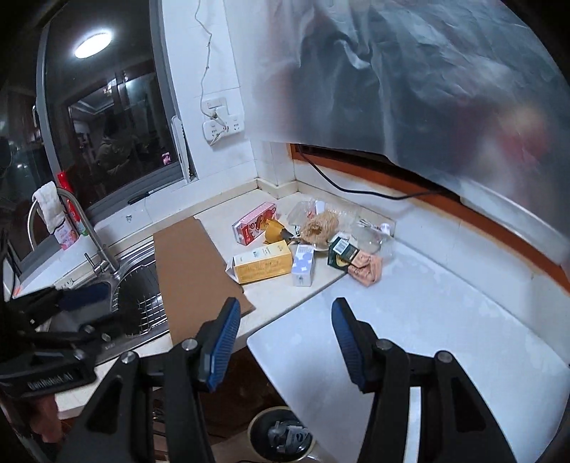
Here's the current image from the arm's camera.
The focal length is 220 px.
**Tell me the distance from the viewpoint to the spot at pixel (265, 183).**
30.1 in

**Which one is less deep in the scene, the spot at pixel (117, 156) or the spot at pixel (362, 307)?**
the spot at pixel (362, 307)

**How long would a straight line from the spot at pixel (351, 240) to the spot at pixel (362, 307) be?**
7.4 in

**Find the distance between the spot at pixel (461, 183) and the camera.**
9.4 in

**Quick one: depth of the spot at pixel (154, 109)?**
23.5 in

